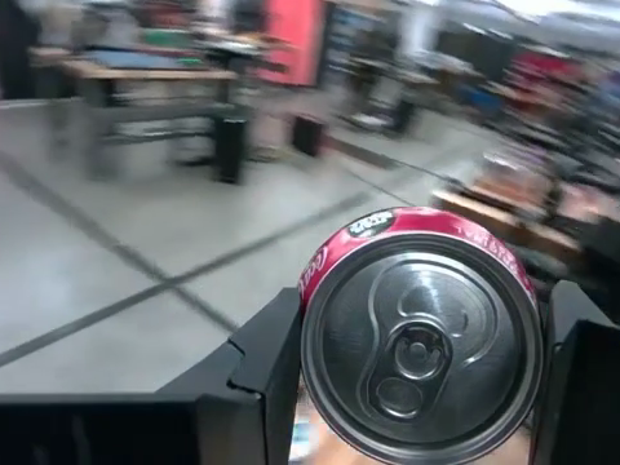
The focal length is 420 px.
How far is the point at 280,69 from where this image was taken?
5.328 m

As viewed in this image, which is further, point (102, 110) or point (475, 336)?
point (102, 110)

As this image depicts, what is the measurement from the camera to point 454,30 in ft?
17.026

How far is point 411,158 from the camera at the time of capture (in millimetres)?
5089

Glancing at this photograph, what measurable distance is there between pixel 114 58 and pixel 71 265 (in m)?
1.739

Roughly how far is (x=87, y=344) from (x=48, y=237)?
102.7cm

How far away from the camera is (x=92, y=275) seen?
228.0 centimetres

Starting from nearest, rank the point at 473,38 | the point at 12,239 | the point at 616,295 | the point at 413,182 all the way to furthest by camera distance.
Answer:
the point at 616,295, the point at 12,239, the point at 413,182, the point at 473,38

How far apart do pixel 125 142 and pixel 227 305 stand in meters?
1.974

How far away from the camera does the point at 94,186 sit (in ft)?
10.698

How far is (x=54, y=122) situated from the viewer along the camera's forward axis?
3.605 meters

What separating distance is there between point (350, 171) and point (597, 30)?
3.113m

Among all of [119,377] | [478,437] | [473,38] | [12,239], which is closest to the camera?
[478,437]

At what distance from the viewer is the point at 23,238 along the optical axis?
248.2 centimetres

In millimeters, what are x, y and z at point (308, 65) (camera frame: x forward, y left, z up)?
(5486, 23, 2187)

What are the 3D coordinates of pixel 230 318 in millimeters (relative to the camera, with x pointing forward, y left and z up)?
(2156, 406, -441)

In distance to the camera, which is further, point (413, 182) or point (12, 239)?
point (413, 182)

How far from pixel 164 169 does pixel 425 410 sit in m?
3.977

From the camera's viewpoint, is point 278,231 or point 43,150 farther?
point 43,150

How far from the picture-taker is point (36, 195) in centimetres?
298.1

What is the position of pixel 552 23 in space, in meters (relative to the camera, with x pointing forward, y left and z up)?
(4.698, -2.780, 2.394)

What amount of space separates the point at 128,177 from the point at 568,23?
4939 millimetres

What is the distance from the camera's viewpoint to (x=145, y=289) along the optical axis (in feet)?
7.372
